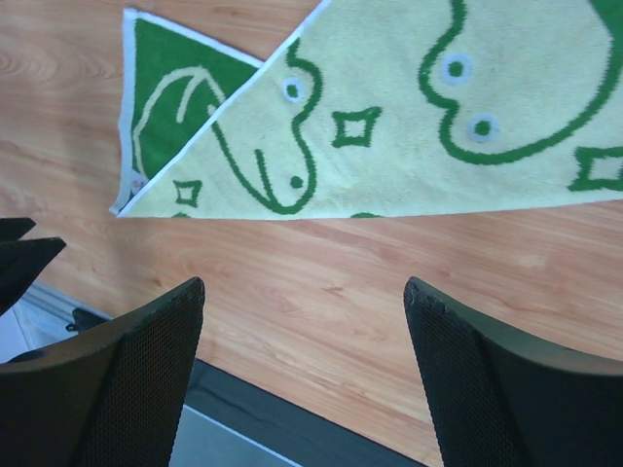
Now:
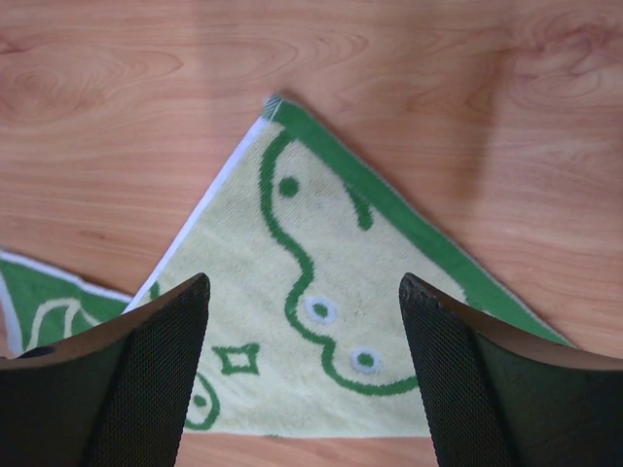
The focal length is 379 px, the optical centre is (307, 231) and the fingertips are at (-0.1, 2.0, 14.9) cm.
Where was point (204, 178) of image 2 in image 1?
out of view
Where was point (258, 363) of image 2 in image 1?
[374, 131]
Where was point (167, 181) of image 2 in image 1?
out of view
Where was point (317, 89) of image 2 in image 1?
out of view
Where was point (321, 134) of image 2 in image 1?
out of view
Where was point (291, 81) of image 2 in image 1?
out of view
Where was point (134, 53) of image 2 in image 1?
out of view
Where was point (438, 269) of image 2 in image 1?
[593, 14]
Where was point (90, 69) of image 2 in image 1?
out of view
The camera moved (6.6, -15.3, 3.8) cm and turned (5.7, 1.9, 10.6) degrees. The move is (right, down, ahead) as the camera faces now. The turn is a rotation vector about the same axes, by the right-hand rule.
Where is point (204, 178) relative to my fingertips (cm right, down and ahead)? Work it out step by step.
Same point in image 1: out of view, so can't triangulate
Depth by eye ≈ 21.9 cm
Right of the camera = (x - centre x) * depth / focal length = (204 - 307) * 21.9 / 379 = -6.0 cm
Down from the camera = (y - centre y) * depth / focal length = (178 - 231) * 21.9 / 379 = -3.1 cm
From the fingertips = (right, down, depth) - fingertips = (-6.0, -3.1, 21.9) - (-0.1, 2.0, 14.9) = (-5.9, -5.1, 7.0) cm
Between the fingers? no
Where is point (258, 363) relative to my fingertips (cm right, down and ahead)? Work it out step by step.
Same point in image 1: (374, 131)
Lens distortion: small
Corrected for the turn = (374, 131) rotated by (-5.7, -1.9, -10.6) degrees = (344, 161)
Shift in y = 161 - 363 = -202 px
Pixels from centre = 161 - 231 = -70 px
Depth = (focal length * move down - pixels from centre * move ahead) / shift = (379 * (-15.3) - (-70) * 3.8) / (-202) = (-5798.7 - (-266)) / (-202) = -5532.7 / (-202) = 27.4 cm
Right of the camera = (x - centre x) * depth / focal length = (258 - 307) * 27.4 / 379 = -3.5 cm
Down from the camera = (y - centre y) * depth / focal length = (363 - 231) * 27.4 / 379 = 9.5 cm
From the fingertips = (right, down, depth) - fingertips = (-3.5, 9.5, 27.4) - (-0.1, 2.0, 14.9) = (-3.4, 7.5, 12.5) cm
Between the fingers? no
